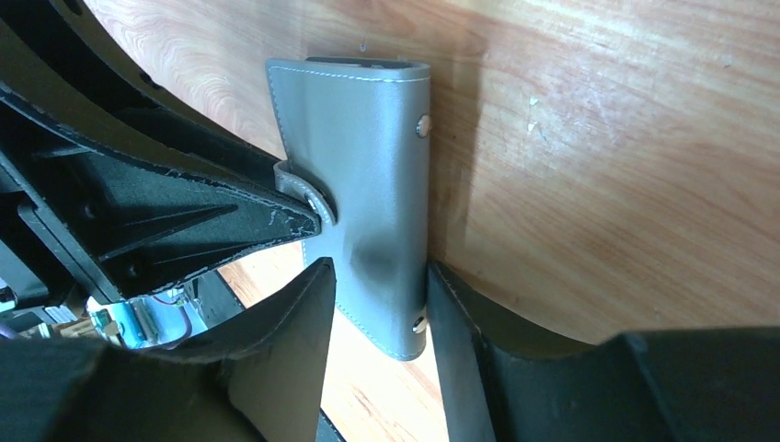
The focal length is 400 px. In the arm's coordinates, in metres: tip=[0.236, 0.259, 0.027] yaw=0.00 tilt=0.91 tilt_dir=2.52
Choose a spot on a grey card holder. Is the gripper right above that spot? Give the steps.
Grey card holder: at (350, 101)
Spot straight below the gripper: (371, 266)
Offset right in the image ≈ -0.001 m
Offset up in the image ≈ 0.061 m
Image right, in the arm's axes = (cos(yaw), sin(yaw)) = (cos(0.00), sin(0.00)) = (1.000, 0.000)
Image up, in the arm's axes = (-sin(yaw), cos(yaw)) = (0.000, 1.000)
Move = offset right × image right + offset up × image up = -0.001 × (1.000, 0.000) + 0.061 × (0.000, 1.000) = (-0.001, 0.061) m
New position = tip + move = (0.236, 0.259) + (-0.001, 0.061) = (0.235, 0.320) m
Length of the move = √((-0.001)² + 0.061²) = 0.061 m
Lined up (within 0.02 m)? 0.061 ≥ 0.02, so no
